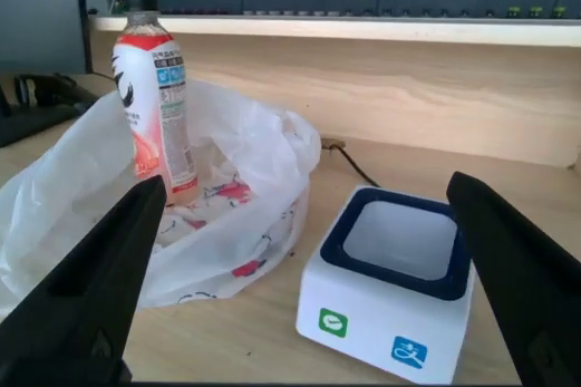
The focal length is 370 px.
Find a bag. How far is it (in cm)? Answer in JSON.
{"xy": [229, 235], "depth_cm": 29.6}
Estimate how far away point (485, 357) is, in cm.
23.8
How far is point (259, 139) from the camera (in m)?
0.45
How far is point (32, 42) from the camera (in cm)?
55.6
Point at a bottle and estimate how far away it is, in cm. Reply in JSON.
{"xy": [146, 60], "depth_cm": 32.7}
